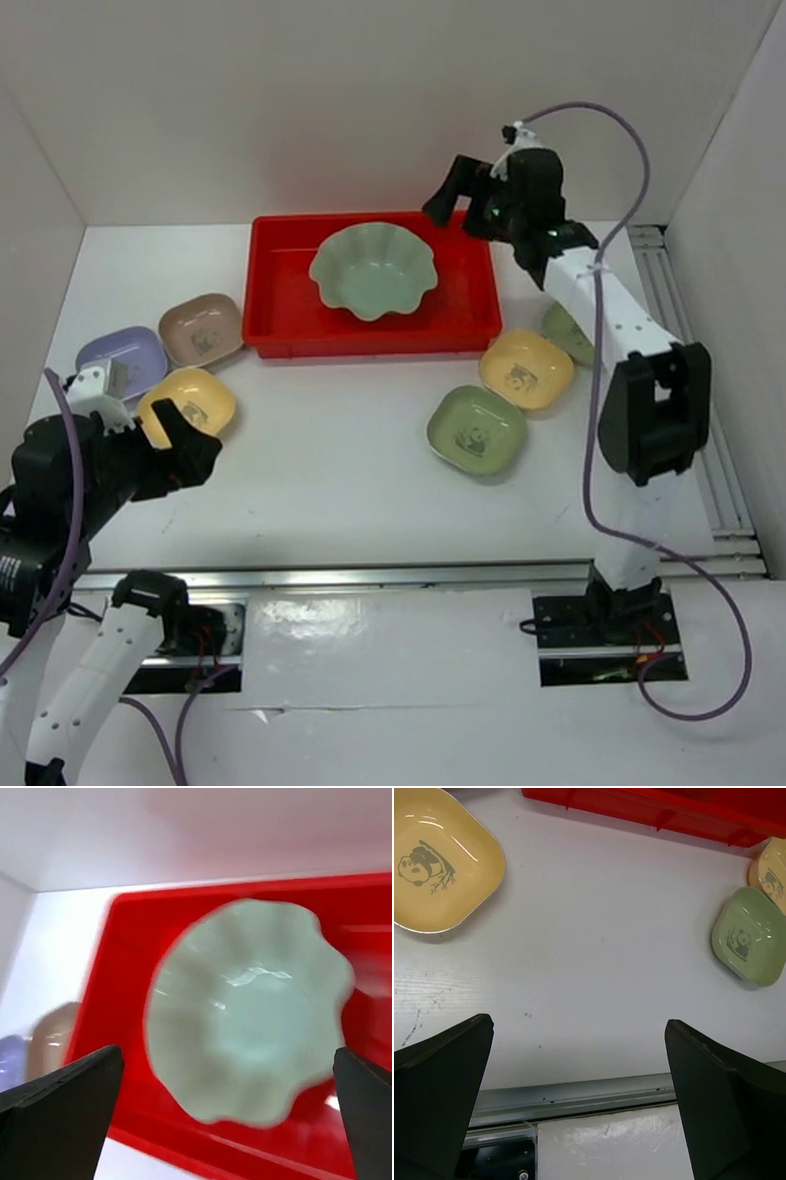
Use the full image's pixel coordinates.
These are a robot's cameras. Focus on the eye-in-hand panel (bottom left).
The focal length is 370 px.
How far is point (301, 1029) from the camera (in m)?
0.354
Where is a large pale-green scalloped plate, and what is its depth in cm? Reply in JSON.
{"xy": [247, 1005], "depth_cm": 39.4}
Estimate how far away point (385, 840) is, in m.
0.342
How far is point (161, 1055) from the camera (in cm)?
38.6
